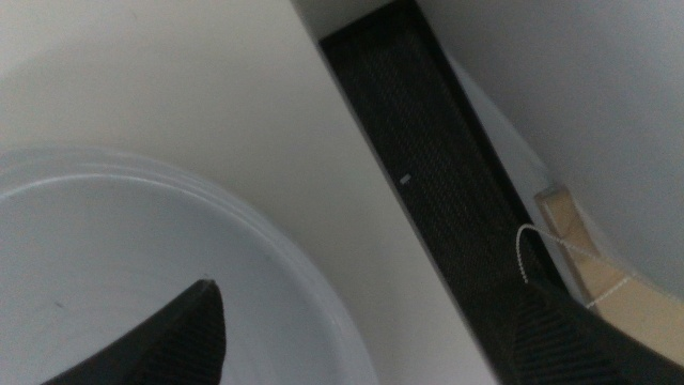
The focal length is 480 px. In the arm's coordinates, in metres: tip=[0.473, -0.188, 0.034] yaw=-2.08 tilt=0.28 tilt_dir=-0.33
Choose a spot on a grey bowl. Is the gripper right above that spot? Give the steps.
Grey bowl: at (108, 257)
Spot straight below the gripper: (365, 279)
Error right in the image ≈ -0.089 m
Error up in the image ≈ 0.008 m
Image right, in the arm's axes = (cos(yaw), sin(yaw)) = (cos(-2.08), sin(-2.08)) = (-0.487, -0.873)
Image up, in the arm's axes = (-sin(yaw), cos(yaw)) = (0.873, -0.487)
Move = error right × image right + error up × image up = -0.089 × (-0.487, -0.873) + 0.008 × (0.873, -0.487) = (0.050, 0.074) m
Target = tip + move = (0.473, -0.188) + (0.050, 0.074) = (0.523, -0.114) m
Length of the move = √(0.050² + 0.074²) = 0.089 m
Lined up (within 0.02 m)? 0.089 ≥ 0.02, so no
